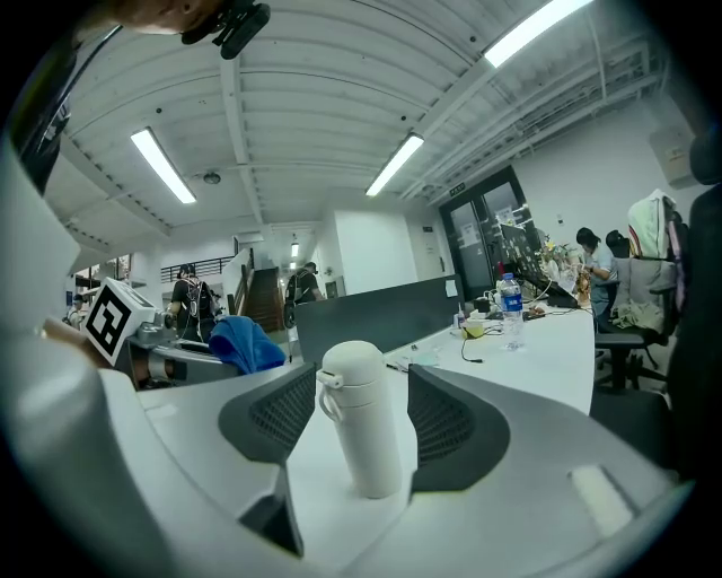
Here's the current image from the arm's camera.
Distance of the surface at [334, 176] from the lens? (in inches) Roughly 99.2 inches.
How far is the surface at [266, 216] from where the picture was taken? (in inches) Somewhere near 124.2 inches.
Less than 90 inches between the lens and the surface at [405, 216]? nope
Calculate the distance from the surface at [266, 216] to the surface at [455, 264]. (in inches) My estimate is 170.6 inches.
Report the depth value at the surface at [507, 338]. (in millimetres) 427 millimetres, roughly.
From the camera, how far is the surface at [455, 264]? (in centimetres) Depth: 373.4 centimetres.
